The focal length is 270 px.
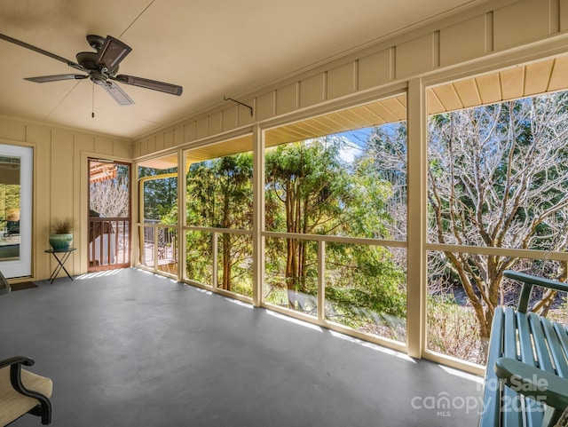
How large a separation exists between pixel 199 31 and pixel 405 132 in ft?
6.94

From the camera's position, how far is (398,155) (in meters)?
2.78

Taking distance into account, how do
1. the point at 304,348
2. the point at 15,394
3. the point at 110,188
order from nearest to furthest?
the point at 15,394, the point at 304,348, the point at 110,188

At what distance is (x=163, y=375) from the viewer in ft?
6.66

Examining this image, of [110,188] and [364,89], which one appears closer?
[364,89]

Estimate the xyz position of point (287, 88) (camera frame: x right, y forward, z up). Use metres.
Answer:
(0.05, 3.15, 1.44)

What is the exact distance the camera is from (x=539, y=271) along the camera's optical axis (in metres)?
2.15

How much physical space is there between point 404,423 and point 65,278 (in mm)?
5666

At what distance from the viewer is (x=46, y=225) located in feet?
15.7

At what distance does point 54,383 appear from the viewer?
1.89 metres

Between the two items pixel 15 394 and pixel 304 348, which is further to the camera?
pixel 304 348

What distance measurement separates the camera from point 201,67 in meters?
2.91

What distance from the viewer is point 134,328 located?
2.83m

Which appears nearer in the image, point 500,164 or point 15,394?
point 15,394

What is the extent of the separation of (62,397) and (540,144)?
405 centimetres

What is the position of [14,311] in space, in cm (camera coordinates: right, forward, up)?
(-321, 326, -116)

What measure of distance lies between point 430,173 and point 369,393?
2089mm

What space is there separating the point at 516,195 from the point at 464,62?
125cm

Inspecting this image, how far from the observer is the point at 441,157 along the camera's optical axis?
2793mm

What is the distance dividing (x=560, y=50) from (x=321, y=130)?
2089mm

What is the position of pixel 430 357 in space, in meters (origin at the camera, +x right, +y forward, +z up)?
(1.22, 2.28, -1.20)

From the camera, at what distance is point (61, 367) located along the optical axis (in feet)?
6.89

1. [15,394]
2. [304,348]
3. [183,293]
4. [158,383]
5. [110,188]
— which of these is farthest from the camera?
[110,188]
